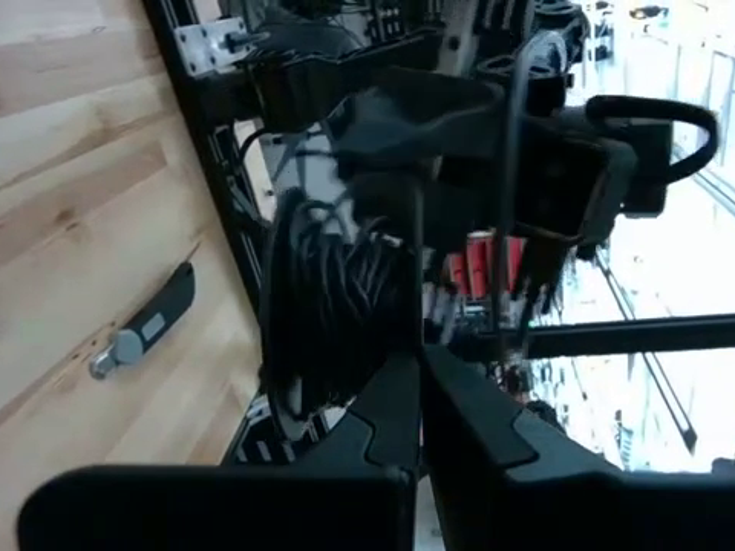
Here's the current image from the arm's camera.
### Measure the straight-line distance from pixel [63, 467] to pixel [297, 371].
Options: 0.200 metres | 0.348 metres
0.348 metres

### Give the depth of pixel [233, 293] relative to the camera.
Options: 2.072 metres | 0.360 metres | 1.156 metres | 0.645 metres
0.645 metres

### In three-dimensional space, how far apart are pixel [562, 236] and pixel [127, 184]?
Options: 0.816 metres | 0.404 metres | 1.646 metres
0.404 metres

### Range to pixel [63, 467]?
Options: 0.371 metres | 0.597 metres
0.371 metres

### Judging from the image, how far is pixel [732, 323] from pixel [447, 109]?
Options: 0.575 metres | 0.896 metres
0.575 metres

### How far away from the viewer does pixel [447, 109] sit?
Options: 0.106 metres | 0.204 metres | 0.394 metres
0.204 metres

### Which of pixel [297, 371] and pixel [562, 236] is at the greater distance from the camera?
Options: pixel [562, 236] | pixel [297, 371]
pixel [562, 236]

